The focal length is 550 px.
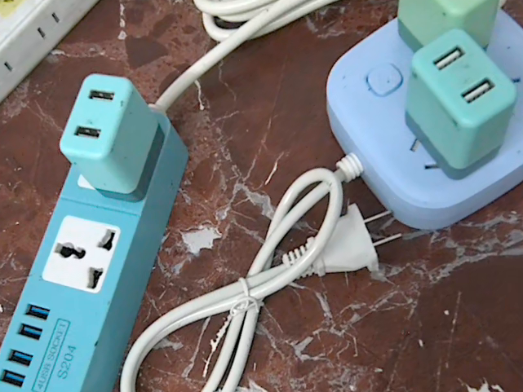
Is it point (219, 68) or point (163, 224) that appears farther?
point (219, 68)

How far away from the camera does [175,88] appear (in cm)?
33.0

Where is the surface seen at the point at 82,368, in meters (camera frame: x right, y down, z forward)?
(-0.084, 0.077, 0.252)

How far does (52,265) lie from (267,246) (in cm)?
10.9

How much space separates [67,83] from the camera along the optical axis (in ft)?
1.196

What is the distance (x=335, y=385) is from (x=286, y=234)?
7.9cm

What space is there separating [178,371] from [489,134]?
179 millimetres

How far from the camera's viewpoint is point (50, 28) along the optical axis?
1.206ft

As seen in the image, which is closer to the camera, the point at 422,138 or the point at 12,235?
the point at 422,138

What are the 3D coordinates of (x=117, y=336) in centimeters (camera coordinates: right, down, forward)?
(-7.3, 6.8, 27.4)

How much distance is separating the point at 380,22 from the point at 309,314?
0.170 metres

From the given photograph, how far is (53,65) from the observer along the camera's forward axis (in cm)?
37.3

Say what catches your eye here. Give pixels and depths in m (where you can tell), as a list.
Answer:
- coiled white cable [234,313]
- blue power strip [96,268]: 0.273 m

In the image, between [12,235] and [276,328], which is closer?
[276,328]

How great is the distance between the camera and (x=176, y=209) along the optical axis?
1.028 feet

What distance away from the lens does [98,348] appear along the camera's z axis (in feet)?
0.849

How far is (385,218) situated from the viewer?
289mm

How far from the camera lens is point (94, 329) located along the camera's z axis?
0.259m
